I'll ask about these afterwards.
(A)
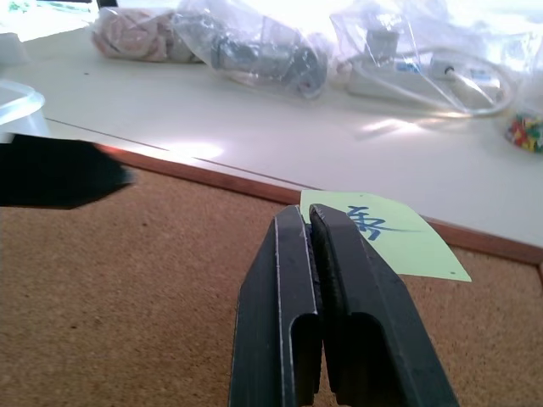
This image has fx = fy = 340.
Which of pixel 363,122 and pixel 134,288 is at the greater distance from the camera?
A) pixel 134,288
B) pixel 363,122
B) pixel 363,122
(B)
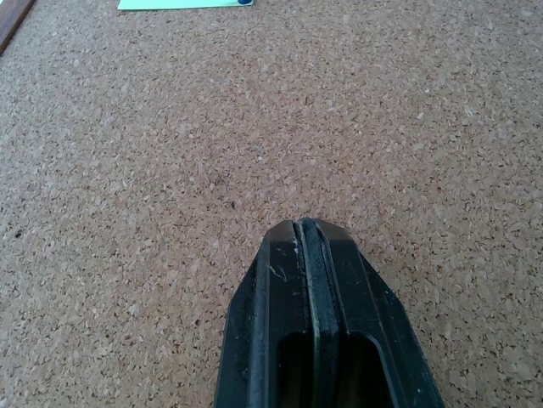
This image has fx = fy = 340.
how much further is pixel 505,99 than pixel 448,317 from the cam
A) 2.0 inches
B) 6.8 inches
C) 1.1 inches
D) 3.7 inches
C) 1.1 inches
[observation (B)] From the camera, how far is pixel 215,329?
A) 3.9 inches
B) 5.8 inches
A) 3.9 inches
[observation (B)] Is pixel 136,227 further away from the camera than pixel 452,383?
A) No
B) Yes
B) Yes
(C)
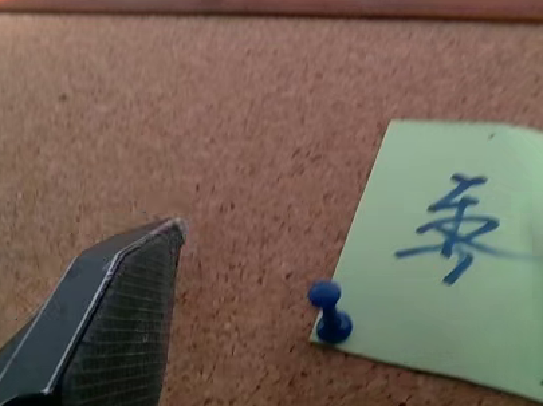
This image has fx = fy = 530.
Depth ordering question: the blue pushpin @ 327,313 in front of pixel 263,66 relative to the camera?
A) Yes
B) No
A) Yes
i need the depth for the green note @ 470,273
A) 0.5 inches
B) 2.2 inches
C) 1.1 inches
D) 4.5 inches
D) 4.5 inches
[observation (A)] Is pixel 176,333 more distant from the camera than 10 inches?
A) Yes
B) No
B) No
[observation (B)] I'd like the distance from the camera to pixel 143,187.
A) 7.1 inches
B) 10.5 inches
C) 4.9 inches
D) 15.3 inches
C) 4.9 inches
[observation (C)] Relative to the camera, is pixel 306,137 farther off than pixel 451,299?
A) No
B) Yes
B) Yes
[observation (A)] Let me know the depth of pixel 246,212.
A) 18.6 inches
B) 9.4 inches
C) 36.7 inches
B) 9.4 inches
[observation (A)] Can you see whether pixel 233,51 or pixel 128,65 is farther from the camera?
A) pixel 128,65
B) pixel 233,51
A) pixel 128,65
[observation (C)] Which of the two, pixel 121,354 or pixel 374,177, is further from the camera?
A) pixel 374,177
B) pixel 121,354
A) pixel 374,177
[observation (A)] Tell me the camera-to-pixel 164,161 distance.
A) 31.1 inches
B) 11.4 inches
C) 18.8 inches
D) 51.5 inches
B) 11.4 inches
